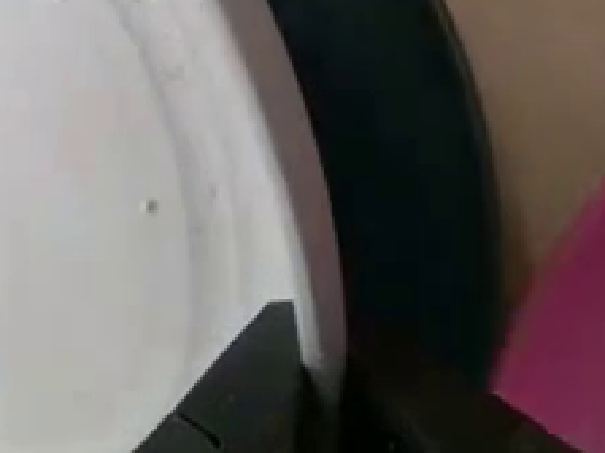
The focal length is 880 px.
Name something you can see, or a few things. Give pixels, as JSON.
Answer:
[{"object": "dark teal plate", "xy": [387, 106]}]

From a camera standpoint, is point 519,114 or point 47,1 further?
point 519,114

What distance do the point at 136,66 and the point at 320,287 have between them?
41mm

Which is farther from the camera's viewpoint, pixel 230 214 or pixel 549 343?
pixel 549 343

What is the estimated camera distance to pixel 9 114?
0.123 m

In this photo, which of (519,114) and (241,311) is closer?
(241,311)

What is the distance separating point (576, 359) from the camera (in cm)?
13.3

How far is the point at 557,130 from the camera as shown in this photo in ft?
0.497

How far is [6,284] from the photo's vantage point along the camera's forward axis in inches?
5.36

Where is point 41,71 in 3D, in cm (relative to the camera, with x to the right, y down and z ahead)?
(-3.6, -2.1, 11.7)

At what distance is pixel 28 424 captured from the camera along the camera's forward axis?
145 mm

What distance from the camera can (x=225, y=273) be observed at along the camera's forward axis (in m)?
0.112

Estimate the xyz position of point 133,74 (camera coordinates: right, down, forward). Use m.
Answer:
(-0.021, -0.019, 0.109)

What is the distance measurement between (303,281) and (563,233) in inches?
3.10

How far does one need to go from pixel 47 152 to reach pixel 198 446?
6.7 centimetres

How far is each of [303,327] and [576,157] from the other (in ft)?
0.267

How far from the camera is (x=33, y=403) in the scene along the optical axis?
5.61 inches

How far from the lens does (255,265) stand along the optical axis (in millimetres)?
105
